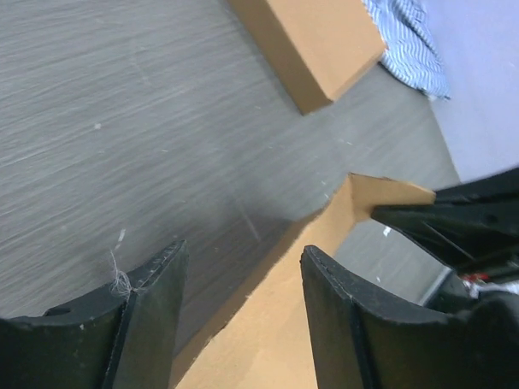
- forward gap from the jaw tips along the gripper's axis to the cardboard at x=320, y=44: 38.3cm
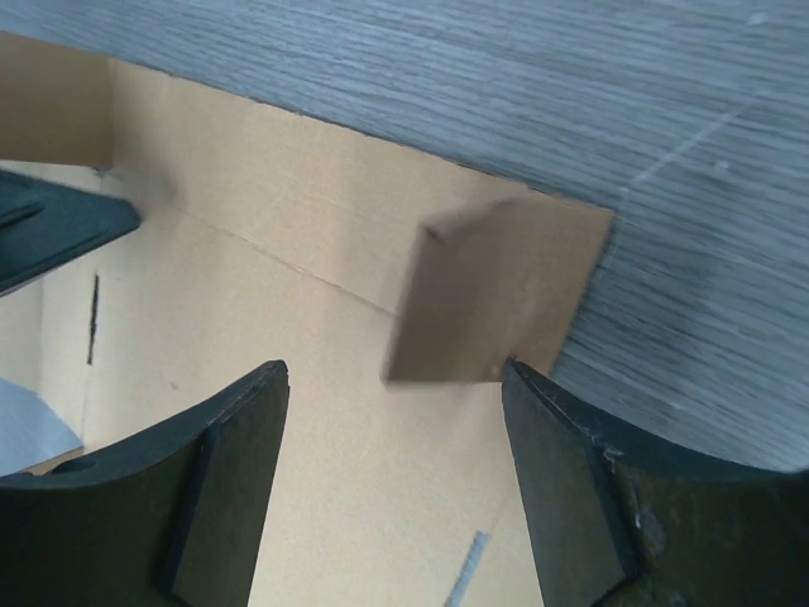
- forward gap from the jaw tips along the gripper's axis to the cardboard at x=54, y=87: 15.0cm
